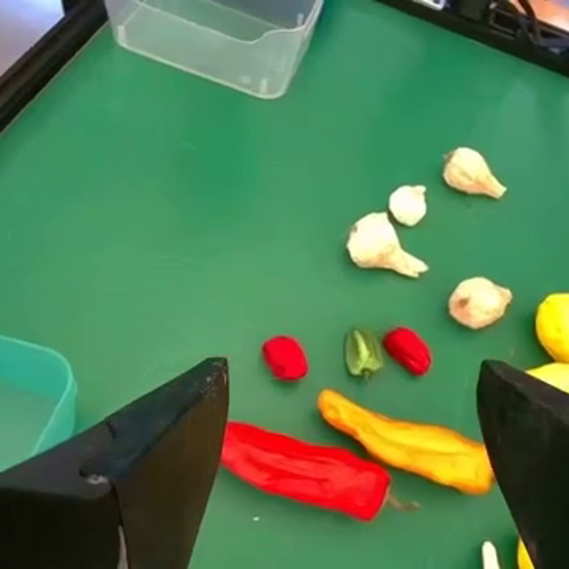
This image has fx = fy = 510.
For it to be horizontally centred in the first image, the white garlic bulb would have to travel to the left.
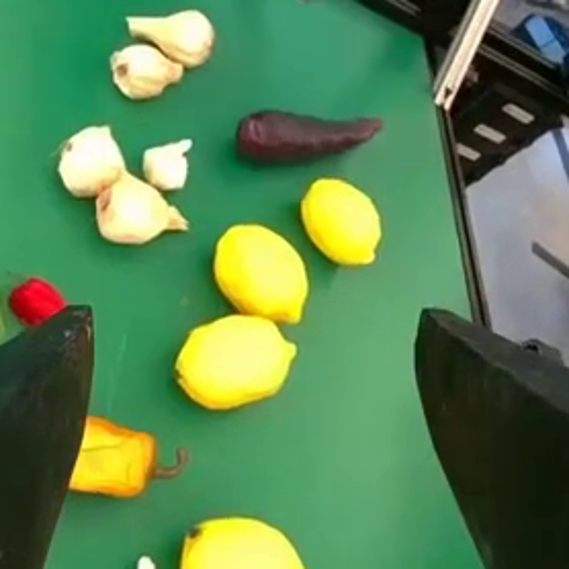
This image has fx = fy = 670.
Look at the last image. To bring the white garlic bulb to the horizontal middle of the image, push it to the right.
